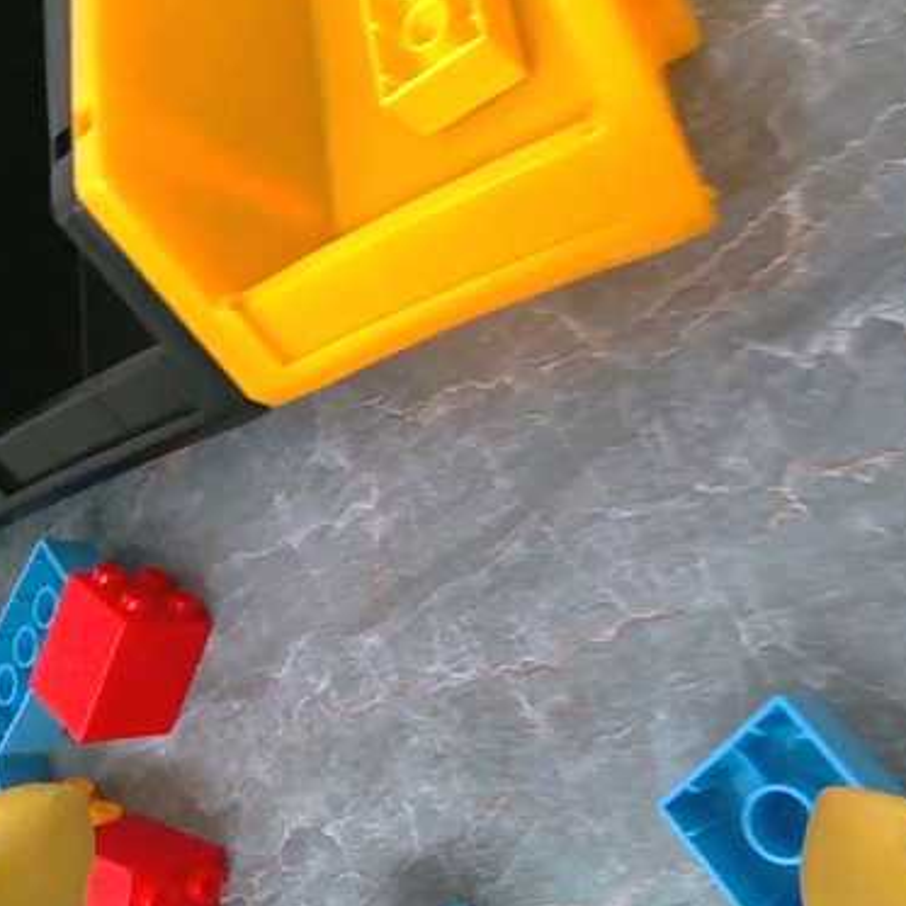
### Would a small move of the gripper to the camera's right take it farther from the red lego at (127, 637)?
yes

### If the robot turns its camera a little to the right, does the red lego at (127, 637) move toward the middle of the view?
no

